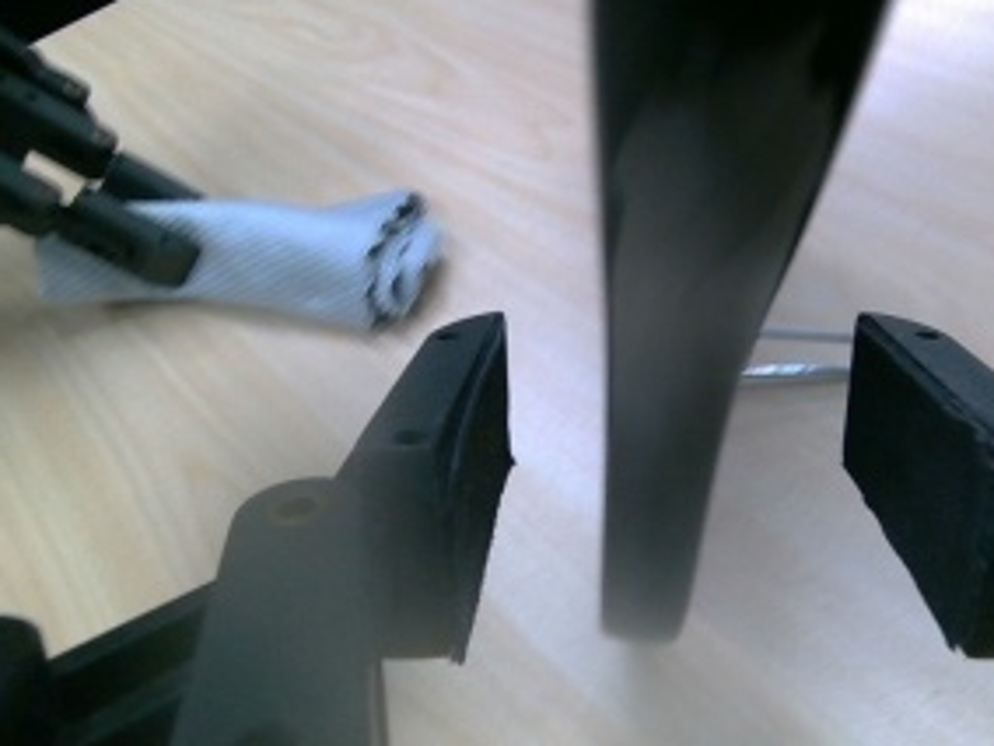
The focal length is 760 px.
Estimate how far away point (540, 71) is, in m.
0.339
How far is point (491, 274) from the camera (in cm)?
26.2
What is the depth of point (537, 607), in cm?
18.5
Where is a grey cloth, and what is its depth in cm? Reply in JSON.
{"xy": [330, 264], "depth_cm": 24.7}
